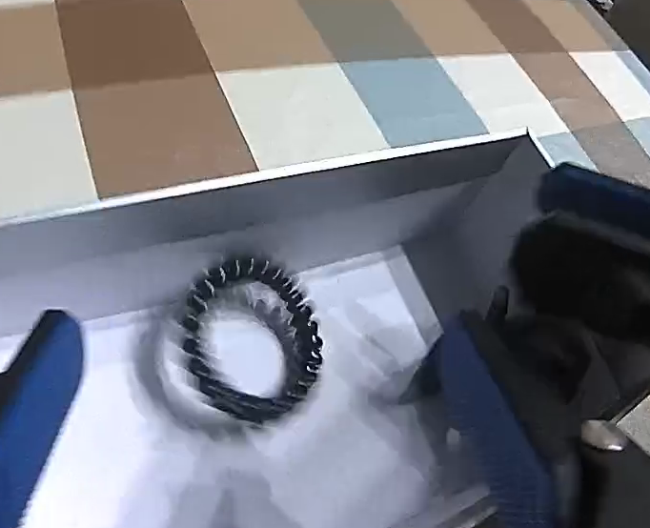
(1) How far back from the lens is the spot at (282, 486)? Report lengths in centimeters. Return JSON.
Solution: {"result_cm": 16.7}
(2) Find the distance between the spot at (497, 192) and the camera. Report lengths in centimeters. Return JSON.
Solution: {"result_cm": 20.5}
(3) Along the camera's depth axis, how much farther is the spot at (609, 120) than the spot at (603, 433)? Report lengths in centimeters. Return JSON.
Solution: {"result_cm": 25.6}
(4) Where along the depth axis is the spot at (181, 402), counting from the camera? Report lengths in centimeters. Return JSON.
Solution: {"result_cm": 16.9}
(5) In this picture, how far from the camera is the spot at (478, 206)? Report lengths in centimeters. Return JSON.
Solution: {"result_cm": 21.3}
